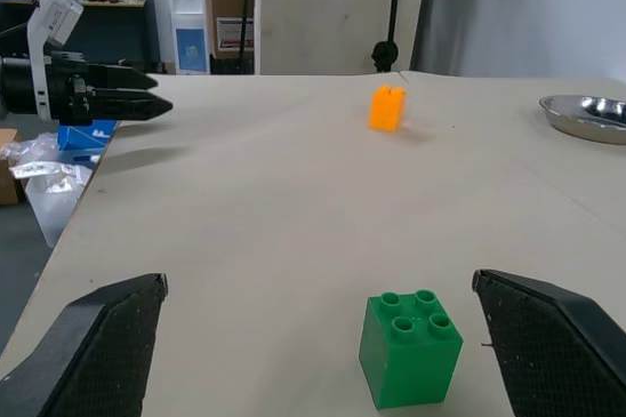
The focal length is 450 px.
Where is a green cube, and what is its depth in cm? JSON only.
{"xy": [409, 349], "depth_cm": 17.8}
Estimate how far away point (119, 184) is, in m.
0.364
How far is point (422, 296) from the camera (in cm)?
20.3
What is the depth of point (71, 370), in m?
0.062
